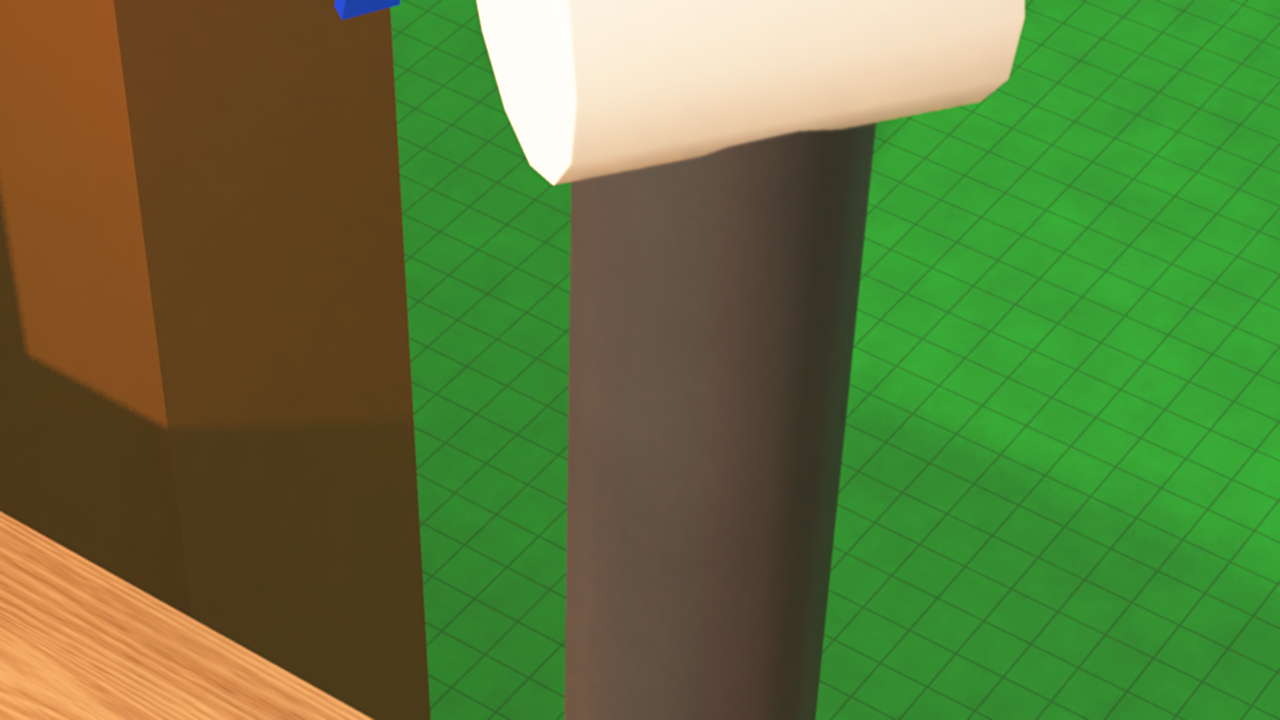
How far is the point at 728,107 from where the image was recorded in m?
0.696

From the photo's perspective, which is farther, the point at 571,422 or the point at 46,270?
the point at 46,270

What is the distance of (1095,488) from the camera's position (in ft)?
8.234

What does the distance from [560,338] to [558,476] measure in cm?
15.9

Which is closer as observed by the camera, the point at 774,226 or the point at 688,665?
the point at 774,226

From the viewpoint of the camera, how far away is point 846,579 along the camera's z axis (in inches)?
95.93

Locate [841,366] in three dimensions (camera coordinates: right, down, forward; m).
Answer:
(0.049, 0.002, 0.800)

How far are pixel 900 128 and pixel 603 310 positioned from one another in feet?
6.845

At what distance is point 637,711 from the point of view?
0.869 meters

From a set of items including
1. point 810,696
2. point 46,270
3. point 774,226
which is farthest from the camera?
point 46,270

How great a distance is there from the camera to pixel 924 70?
707mm

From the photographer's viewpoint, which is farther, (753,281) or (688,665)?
(688,665)

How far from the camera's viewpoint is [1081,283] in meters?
2.688

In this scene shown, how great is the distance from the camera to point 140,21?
1.551m

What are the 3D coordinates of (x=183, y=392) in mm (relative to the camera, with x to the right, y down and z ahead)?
(-240, 17, 1712)

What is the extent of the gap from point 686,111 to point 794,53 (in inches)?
1.02

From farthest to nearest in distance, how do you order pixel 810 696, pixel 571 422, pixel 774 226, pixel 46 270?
1. pixel 46 270
2. pixel 810 696
3. pixel 571 422
4. pixel 774 226

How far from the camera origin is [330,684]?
1979 millimetres

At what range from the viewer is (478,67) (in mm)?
2900

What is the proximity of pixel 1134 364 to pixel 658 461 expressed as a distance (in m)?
1.859

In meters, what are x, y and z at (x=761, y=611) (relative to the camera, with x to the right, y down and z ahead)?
(0.031, 0.065, 0.840)

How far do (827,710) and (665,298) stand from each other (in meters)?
1.610

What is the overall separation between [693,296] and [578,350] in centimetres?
5.3
